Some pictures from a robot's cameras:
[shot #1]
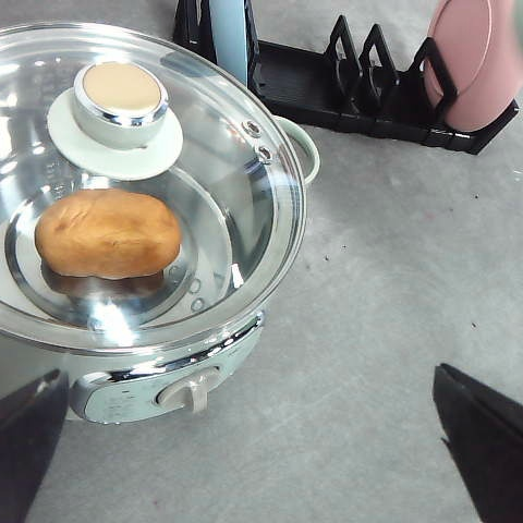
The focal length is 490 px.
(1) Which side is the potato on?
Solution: left
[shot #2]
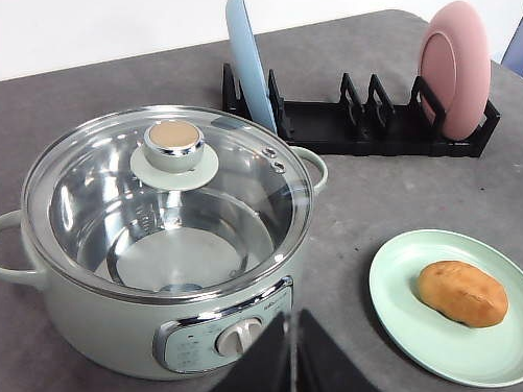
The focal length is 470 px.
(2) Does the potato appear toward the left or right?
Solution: right
